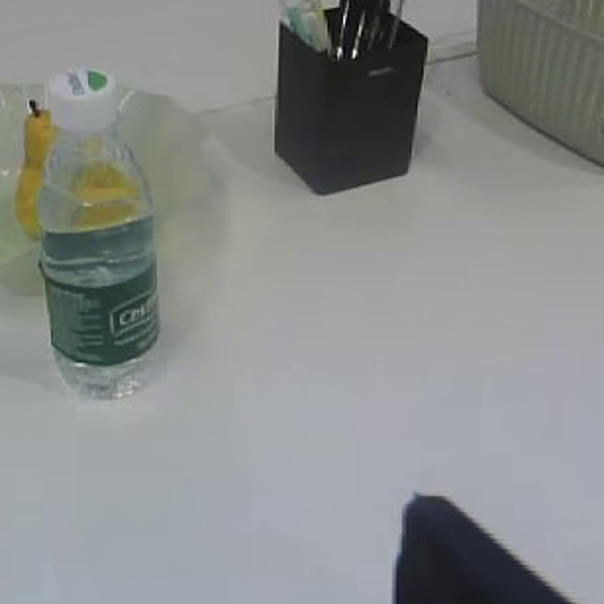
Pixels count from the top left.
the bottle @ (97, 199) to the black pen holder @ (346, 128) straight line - 261 mm.
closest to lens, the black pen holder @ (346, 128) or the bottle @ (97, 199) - The bottle.
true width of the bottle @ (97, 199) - 53 mm.
